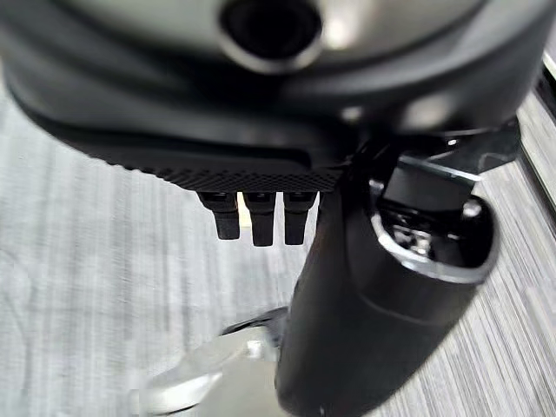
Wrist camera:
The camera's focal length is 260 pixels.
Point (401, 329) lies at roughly 0.081 m from the camera.
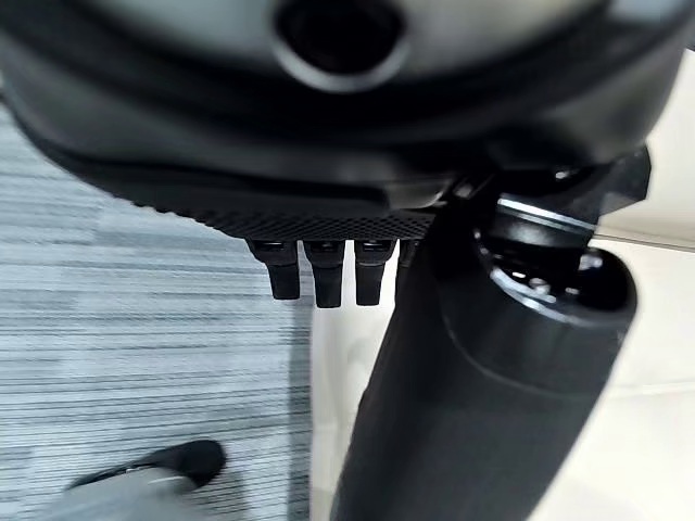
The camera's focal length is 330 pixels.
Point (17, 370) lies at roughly 0.541 m from the camera.
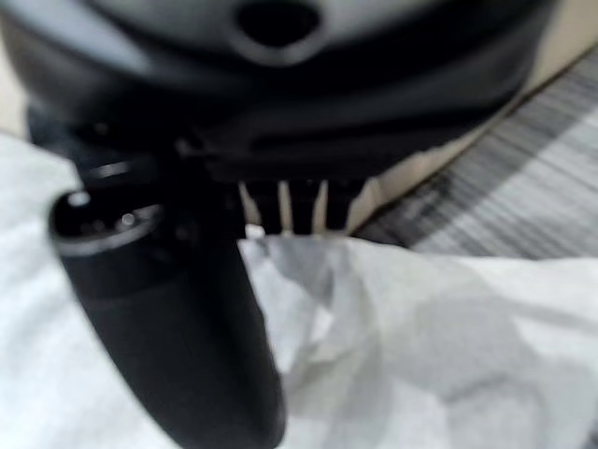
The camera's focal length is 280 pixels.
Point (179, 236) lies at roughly 0.063 m from the camera.
